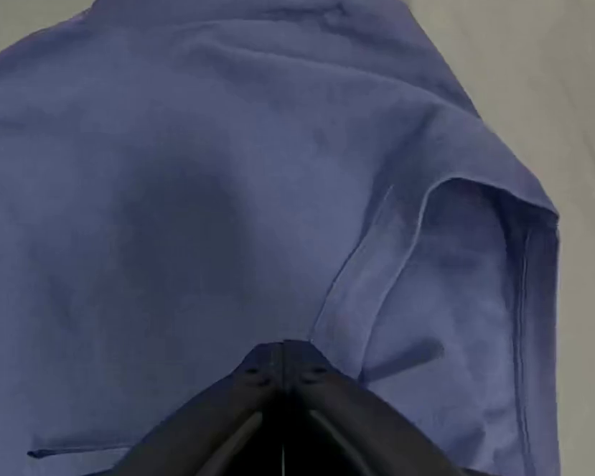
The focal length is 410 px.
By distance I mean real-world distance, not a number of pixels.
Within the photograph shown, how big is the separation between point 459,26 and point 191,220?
0.18 meters

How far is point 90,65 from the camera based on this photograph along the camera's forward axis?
21.8 centimetres

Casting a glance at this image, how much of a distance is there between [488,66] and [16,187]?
272 millimetres

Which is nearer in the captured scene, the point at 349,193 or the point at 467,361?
the point at 467,361

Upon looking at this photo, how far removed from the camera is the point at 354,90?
0.18 m

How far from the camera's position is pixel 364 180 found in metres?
0.17

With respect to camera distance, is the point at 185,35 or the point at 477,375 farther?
the point at 185,35

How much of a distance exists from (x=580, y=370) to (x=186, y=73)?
23.5 cm

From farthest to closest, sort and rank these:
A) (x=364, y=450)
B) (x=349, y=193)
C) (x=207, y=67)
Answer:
1. (x=207, y=67)
2. (x=349, y=193)
3. (x=364, y=450)

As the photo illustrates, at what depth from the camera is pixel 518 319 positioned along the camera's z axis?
14.4 centimetres

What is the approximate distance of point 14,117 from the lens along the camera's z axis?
8.38 inches

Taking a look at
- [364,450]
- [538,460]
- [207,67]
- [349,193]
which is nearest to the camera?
[364,450]

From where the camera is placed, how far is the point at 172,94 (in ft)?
0.66

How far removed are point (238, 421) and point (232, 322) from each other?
3.43 inches

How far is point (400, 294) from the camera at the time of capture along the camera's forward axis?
15.4 cm

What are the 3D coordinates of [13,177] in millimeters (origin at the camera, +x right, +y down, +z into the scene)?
(-168, -31, 202)

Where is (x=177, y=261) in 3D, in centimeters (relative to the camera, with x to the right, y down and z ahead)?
(-5.3, 1.1, 17.7)

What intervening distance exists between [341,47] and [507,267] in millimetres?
136

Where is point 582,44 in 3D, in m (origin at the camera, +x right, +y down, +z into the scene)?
(0.172, -0.108, 0.186)

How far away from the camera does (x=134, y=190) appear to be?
0.626 ft

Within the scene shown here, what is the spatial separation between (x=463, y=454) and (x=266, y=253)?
0.363 feet

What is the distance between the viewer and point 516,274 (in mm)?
151

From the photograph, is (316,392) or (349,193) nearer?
(316,392)
